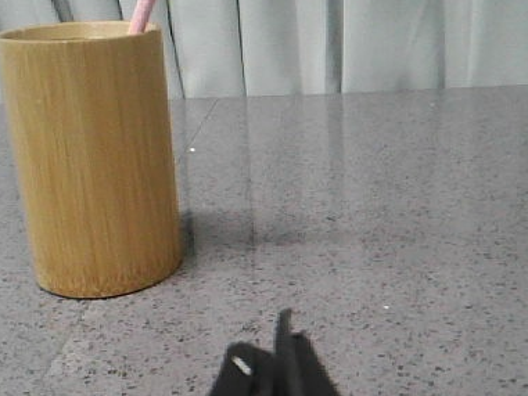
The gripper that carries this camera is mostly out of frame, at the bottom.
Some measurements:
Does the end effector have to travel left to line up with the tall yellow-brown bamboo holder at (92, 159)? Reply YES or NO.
YES
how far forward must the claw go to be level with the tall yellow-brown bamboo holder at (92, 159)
21.1 centimeters
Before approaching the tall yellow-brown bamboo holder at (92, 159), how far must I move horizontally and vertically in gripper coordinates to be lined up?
left: 8.3 centimeters; down: 2.2 centimeters
